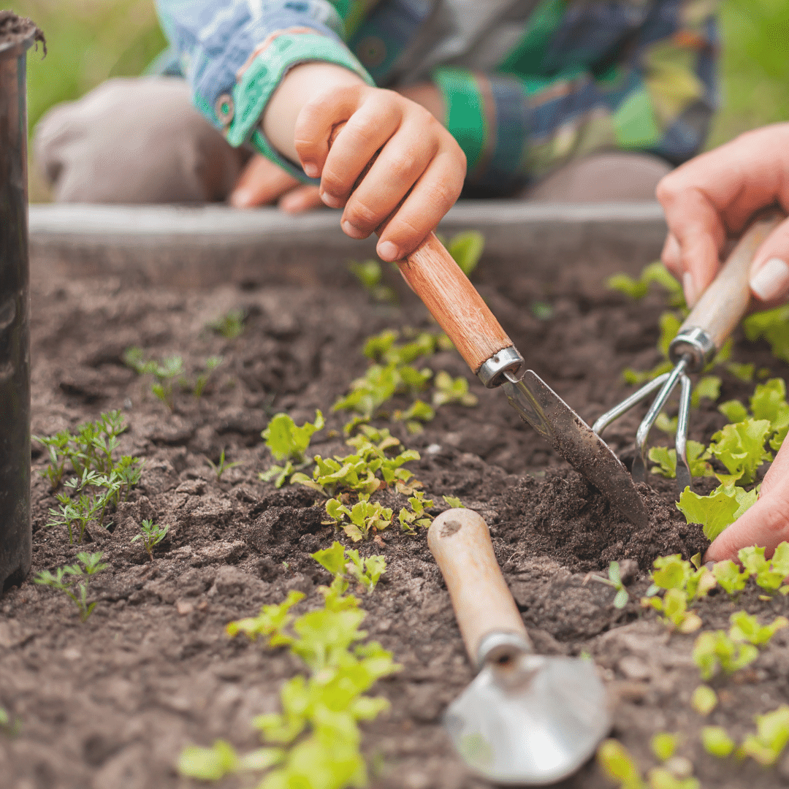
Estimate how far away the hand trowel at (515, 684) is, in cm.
85.1
